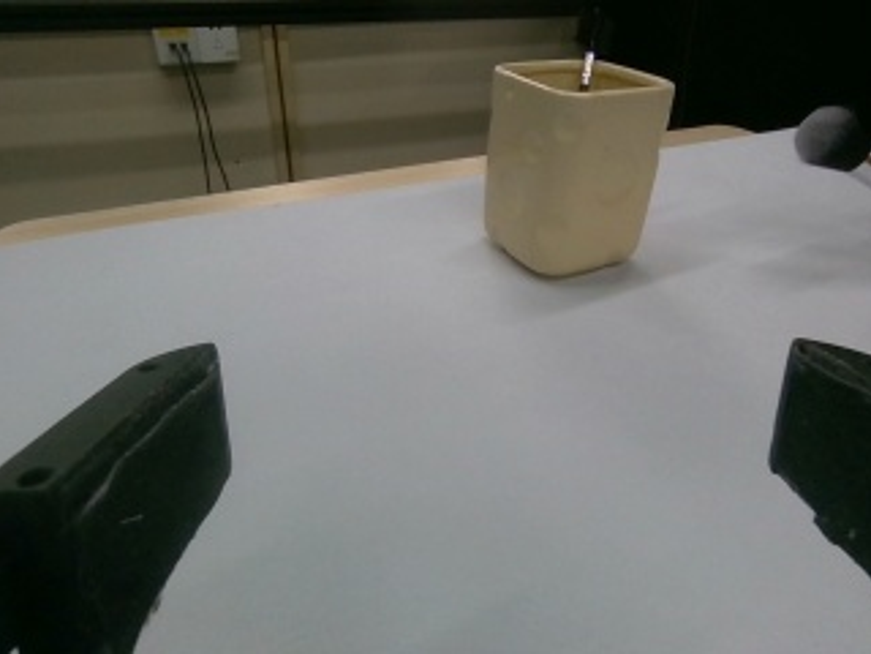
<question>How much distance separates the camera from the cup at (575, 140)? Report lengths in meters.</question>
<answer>0.302 m.</answer>
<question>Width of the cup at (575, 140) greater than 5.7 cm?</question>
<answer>Yes.</answer>
